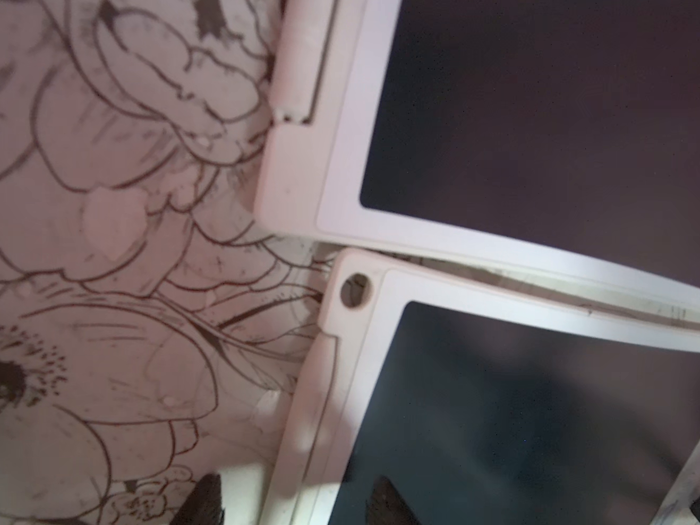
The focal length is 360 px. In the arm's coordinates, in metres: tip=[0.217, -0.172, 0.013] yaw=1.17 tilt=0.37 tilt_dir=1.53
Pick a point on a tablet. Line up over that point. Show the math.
Tablet: at (542, 420)
Where the gripper would land: (296, 492)
Offset right in the image ≈ 0.091 m
Offset up in the image ≈ -0.003 m
Image right, in the arm's axes = (cos(yaw), sin(yaw)) = (cos(1.17), sin(1.17)) = (0.390, 0.921)
Image up, in the arm's axes = (-sin(yaw), cos(yaw)) = (-0.921, 0.390)
Move = offset right × image right + offset up × image up = 0.091 × (0.390, 0.921) + (-0.003) × (-0.921, 0.390) = (0.038, 0.083) m
New position = tip + move = (0.217, -0.172) + (0.038, 0.083) = (0.255, -0.089) m
Length of the move = √(0.038² + 0.083²) = 0.091 m
Lined up before moving (within 0.02 m)? 0.091 ≥ 0.02, so no
